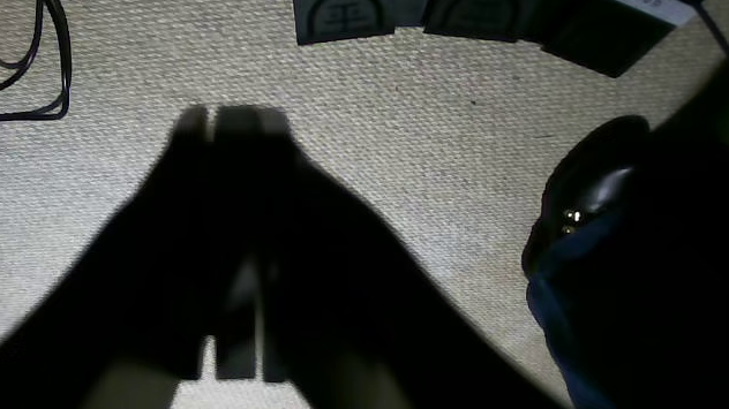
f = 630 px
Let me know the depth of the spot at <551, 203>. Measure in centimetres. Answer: 79.1 centimetres or so.
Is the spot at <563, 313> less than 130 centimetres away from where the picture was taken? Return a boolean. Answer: True
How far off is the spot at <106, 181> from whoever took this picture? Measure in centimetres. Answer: 71.6 centimetres or so.
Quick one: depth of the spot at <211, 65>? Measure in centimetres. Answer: It's roughly 62.4 centimetres from the lens.
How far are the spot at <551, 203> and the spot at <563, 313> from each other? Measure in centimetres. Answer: About 12.9 centimetres, straight-line.
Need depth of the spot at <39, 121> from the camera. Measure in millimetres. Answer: About 647 millimetres from the camera.
